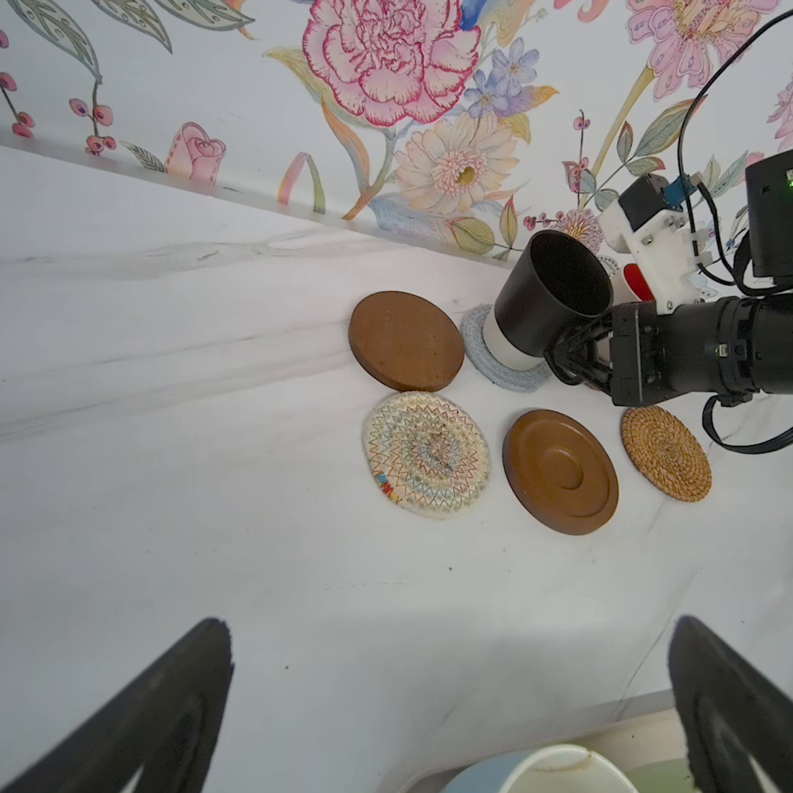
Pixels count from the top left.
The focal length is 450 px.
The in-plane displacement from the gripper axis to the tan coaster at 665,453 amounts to 22 centimetres to the right and 18 centimetres down.
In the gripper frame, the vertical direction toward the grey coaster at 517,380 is down.
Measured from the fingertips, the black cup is 38 centimetres away.
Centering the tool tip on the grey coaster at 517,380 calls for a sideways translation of 7 centimetres to the right.
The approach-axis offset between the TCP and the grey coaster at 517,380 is 34 centimetres.
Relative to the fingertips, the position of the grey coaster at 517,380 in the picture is higher.
